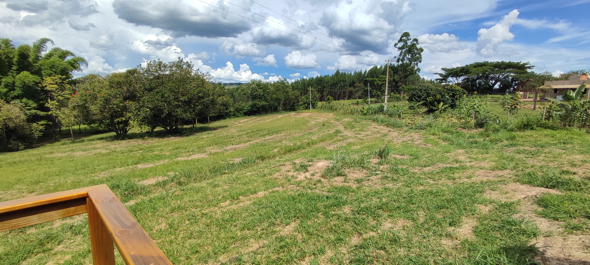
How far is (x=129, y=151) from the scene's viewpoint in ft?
40.1

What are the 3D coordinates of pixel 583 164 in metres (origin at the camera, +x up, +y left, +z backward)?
(-0.65, -5.80, -4.75)

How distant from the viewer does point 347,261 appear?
272 cm

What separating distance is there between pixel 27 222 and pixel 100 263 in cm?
38

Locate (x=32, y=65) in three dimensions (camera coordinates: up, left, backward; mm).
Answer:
(5653, 22213, -19969)

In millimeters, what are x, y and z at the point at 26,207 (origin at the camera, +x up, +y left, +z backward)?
(-338, 1206, -1060)

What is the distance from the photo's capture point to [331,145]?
32.5 ft

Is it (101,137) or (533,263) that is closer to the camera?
(533,263)

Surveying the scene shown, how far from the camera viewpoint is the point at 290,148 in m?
9.38

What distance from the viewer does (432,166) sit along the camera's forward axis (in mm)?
5793

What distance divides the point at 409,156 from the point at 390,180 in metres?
2.21

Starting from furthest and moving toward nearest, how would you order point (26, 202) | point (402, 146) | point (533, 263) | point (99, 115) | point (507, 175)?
point (99, 115), point (402, 146), point (507, 175), point (533, 263), point (26, 202)

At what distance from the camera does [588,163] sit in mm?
4816

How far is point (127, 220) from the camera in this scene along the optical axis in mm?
1013

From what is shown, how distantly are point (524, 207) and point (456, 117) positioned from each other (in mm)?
11440

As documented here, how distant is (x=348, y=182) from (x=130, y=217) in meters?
4.53

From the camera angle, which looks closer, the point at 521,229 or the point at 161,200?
the point at 521,229

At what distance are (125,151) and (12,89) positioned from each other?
15.2m

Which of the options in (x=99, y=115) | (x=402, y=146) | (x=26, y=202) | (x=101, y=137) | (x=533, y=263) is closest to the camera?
(x=26, y=202)

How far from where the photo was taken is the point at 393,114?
58.7ft

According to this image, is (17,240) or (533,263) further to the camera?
(17,240)

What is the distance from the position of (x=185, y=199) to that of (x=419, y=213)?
426 centimetres

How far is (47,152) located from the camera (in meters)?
13.9
